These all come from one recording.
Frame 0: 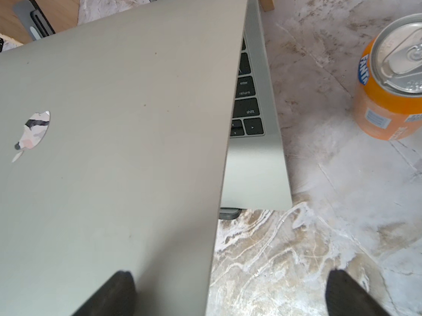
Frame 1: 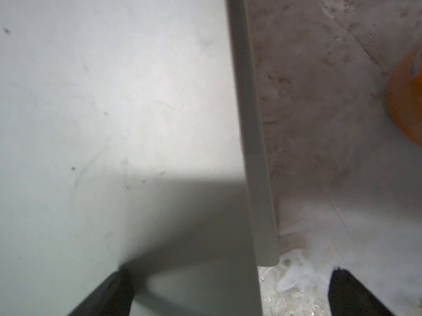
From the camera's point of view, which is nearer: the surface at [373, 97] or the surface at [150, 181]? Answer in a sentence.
I'd say the surface at [150, 181].
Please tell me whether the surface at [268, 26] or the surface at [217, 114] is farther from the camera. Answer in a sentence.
I think the surface at [268, 26].
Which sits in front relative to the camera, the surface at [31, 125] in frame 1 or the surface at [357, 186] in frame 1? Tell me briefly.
The surface at [31, 125] in frame 1.
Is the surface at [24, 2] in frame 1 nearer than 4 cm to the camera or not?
Nope.
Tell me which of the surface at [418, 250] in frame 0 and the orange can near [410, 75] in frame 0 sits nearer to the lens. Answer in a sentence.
The orange can near [410, 75] in frame 0 is closer to the camera.
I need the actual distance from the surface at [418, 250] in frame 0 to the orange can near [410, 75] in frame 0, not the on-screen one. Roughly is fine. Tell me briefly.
~17 cm
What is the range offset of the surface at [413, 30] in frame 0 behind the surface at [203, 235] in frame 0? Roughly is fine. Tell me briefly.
By about 5 cm.
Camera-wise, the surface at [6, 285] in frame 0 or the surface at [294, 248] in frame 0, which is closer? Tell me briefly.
Looks like the surface at [6, 285] in frame 0.
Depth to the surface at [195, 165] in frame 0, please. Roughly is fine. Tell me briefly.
About 12 cm from the camera.
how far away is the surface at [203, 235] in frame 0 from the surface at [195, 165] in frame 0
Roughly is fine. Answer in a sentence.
It's about 3 cm.
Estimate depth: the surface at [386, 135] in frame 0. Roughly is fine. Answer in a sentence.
I'd say 23 cm.
